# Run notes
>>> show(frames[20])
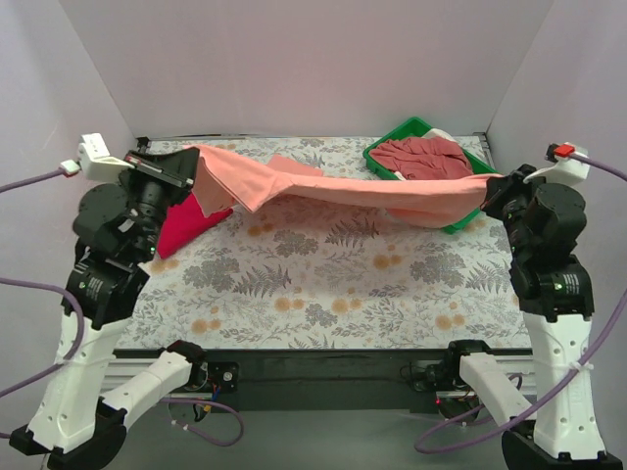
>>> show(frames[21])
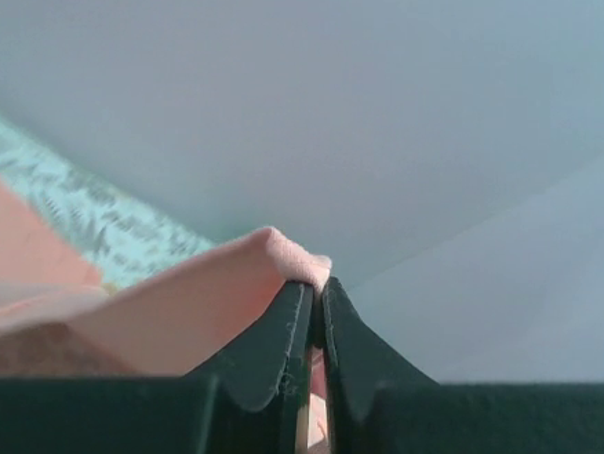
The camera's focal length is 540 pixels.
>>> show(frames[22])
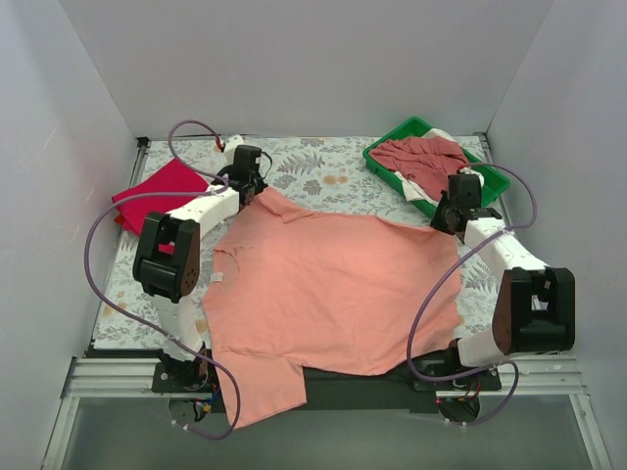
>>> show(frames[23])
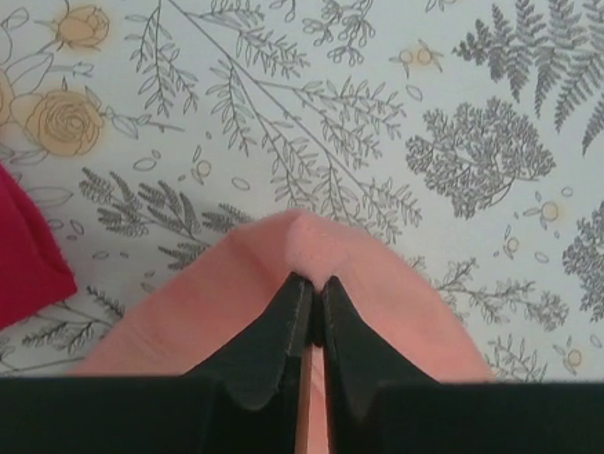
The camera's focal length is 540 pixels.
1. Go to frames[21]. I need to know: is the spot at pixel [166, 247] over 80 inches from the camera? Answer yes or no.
No.
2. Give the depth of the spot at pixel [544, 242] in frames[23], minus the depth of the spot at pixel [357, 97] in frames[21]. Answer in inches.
-20.5 inches.
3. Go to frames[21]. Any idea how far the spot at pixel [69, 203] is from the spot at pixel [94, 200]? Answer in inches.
Approximately 1.7 inches.
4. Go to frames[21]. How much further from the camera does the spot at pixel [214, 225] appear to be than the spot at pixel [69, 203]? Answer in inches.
Approximately 8.7 inches.
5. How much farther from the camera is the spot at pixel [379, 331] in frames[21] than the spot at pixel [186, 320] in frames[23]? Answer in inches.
34.5 inches.
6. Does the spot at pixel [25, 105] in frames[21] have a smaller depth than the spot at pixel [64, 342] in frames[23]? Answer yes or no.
No.
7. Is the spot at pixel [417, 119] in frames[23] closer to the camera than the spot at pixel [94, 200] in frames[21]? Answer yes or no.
Yes.
